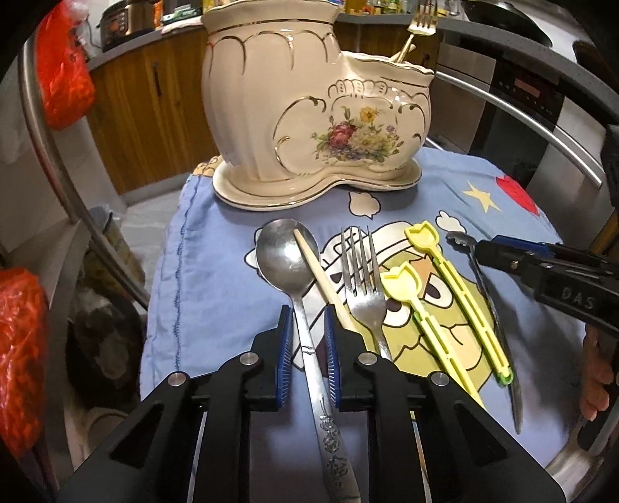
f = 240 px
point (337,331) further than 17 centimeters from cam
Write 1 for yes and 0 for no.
0
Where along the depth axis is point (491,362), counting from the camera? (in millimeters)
108 millimeters
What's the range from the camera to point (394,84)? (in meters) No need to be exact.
0.12 meters
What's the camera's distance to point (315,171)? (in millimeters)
160 millimeters
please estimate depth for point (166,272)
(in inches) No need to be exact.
5 inches
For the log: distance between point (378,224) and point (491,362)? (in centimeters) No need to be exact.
13 centimeters
